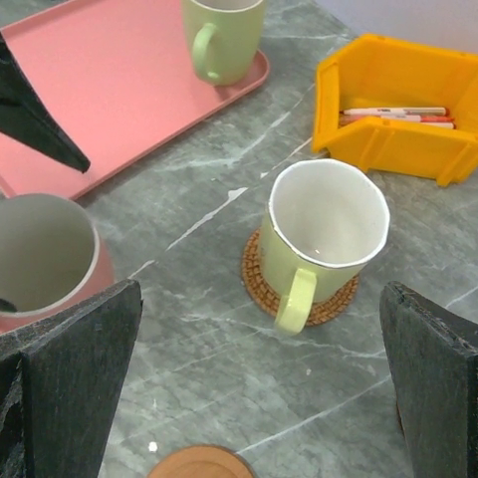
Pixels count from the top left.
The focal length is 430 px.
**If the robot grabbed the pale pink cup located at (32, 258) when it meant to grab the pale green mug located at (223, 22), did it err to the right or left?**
left

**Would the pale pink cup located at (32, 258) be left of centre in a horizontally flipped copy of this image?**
no

